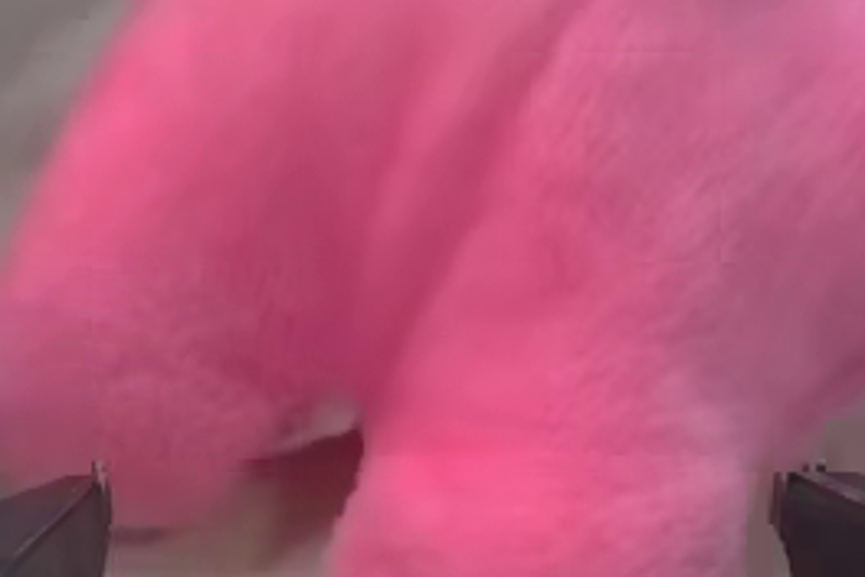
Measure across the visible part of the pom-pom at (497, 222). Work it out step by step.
Real span ≈ 7.7 cm
Opposite edges: (129, 22), (843, 410)
Span in the image = √((843 − 129)² + (410 − 22)²) = 813 px
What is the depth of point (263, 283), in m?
0.12
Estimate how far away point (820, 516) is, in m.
0.10
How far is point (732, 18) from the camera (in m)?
0.11
